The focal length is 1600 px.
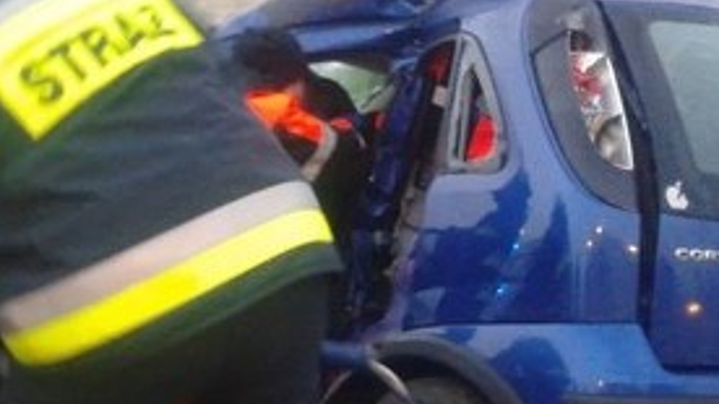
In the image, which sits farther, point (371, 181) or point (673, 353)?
point (371, 181)

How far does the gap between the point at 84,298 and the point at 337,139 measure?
1669mm

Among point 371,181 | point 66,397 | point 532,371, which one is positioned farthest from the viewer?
point 371,181

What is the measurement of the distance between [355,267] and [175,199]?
61.6 inches

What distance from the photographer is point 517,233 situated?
129 inches

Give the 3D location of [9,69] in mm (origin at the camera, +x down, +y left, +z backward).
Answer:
(-194, 512, -2346)

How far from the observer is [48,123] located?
2329 mm

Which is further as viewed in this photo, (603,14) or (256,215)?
(603,14)

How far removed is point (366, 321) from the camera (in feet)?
12.3

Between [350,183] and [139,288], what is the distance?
1.67 m

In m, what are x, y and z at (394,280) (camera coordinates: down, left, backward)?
(0.18, -0.08, -3.66)

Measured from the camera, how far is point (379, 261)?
3.84m

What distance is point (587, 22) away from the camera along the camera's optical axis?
3.48m

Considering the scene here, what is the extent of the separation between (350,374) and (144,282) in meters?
1.38

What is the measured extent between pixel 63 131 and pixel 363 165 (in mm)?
1701

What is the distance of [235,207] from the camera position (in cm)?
240

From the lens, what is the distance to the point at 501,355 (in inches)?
127

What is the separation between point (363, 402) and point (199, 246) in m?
1.45

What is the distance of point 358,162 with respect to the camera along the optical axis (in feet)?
13.0

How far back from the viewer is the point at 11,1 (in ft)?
7.86

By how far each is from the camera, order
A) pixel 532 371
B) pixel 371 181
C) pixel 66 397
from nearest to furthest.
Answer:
1. pixel 66 397
2. pixel 532 371
3. pixel 371 181

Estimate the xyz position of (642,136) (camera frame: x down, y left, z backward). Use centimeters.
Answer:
(-13, -58, -331)

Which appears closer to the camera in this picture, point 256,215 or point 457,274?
point 256,215
